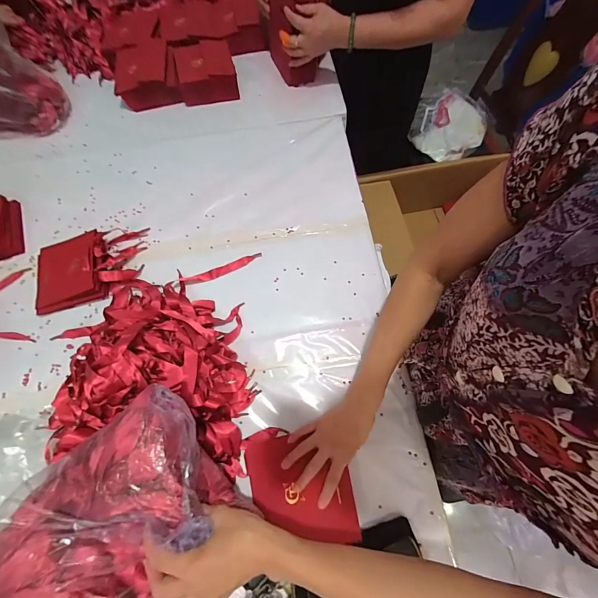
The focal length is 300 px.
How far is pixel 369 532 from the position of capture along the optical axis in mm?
466

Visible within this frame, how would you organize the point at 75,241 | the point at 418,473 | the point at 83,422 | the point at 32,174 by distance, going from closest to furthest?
1. the point at 83,422
2. the point at 418,473
3. the point at 75,241
4. the point at 32,174

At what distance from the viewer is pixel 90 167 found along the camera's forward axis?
0.741 m

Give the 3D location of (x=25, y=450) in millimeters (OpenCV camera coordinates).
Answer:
(-423, 234, 471)

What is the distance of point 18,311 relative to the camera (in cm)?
60.6

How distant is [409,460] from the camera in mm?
501

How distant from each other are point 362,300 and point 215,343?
0.287 metres

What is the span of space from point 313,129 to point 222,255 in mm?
400

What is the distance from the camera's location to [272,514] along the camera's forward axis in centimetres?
45.8

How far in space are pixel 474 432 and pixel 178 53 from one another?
1028mm

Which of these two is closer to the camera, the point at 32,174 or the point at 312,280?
the point at 312,280

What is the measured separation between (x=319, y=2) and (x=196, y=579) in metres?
0.999

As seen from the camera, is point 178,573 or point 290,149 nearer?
point 178,573

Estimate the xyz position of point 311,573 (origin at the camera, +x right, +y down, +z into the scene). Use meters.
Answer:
(0.013, 0.272, 0.301)

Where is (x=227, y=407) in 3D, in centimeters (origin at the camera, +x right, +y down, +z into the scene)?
(-12.3, 18.7, 52.5)

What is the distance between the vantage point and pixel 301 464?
0.468 meters

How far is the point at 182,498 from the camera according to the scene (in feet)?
1.128

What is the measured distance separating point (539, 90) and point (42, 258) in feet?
5.065

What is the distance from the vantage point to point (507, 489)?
273 millimetres

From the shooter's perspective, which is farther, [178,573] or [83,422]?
[83,422]

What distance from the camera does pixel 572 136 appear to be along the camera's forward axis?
20.1 centimetres

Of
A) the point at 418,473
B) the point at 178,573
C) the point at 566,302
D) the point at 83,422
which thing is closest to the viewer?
the point at 566,302

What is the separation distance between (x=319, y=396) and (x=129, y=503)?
0.309 metres
